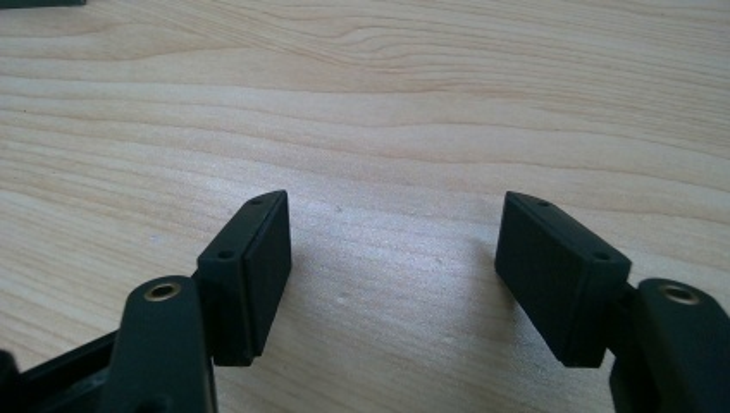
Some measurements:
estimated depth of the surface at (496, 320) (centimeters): 10.3
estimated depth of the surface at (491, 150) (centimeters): 13.0
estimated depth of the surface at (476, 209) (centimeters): 11.9
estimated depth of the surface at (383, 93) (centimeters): 14.2
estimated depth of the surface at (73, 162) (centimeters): 12.4
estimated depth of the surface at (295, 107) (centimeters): 13.8
